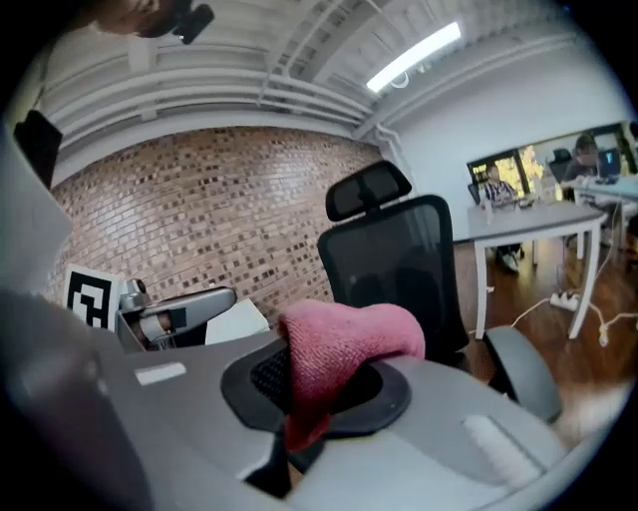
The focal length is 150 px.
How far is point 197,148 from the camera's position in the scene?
91.7 cm

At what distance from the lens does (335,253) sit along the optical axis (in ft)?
2.14

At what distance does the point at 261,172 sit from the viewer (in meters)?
1.24

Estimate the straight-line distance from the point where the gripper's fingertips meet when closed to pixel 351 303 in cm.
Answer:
52.2

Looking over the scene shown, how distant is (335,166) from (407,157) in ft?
4.81

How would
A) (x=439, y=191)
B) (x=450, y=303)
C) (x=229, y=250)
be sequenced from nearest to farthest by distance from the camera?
1. (x=450, y=303)
2. (x=229, y=250)
3. (x=439, y=191)

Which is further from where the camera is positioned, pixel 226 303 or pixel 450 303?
pixel 450 303

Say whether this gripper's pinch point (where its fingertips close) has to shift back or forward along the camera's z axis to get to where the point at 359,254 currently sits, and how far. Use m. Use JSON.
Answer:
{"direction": "forward", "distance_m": 0.481}

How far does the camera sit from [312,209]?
150.6 cm

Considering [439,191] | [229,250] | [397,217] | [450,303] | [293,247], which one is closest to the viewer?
[450,303]

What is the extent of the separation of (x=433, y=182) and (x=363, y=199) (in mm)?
2420

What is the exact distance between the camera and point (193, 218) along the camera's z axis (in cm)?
90.3

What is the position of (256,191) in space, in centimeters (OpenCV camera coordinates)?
(-55.0, -52.3, 119.7)

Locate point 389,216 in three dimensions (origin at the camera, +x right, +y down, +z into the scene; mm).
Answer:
(261, -134, 531)

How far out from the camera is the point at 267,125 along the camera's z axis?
129.9cm

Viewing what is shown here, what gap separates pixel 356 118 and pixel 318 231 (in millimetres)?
2007

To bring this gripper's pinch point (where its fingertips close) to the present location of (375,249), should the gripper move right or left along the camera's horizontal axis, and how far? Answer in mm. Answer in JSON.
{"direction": "right", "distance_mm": 216}

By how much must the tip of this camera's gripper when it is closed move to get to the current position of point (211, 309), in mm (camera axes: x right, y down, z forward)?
(-154, 34, 81)

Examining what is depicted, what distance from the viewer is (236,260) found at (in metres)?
1.06

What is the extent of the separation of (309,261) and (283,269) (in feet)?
0.88

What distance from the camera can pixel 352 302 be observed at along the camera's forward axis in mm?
582

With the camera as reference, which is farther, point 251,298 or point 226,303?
point 251,298

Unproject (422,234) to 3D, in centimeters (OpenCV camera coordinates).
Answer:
(34.1, -5.8, 44.6)

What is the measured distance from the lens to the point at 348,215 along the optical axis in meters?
0.65

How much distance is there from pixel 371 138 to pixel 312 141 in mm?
1374

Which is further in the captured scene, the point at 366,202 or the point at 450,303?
the point at 366,202

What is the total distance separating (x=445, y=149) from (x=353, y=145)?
4.875 feet
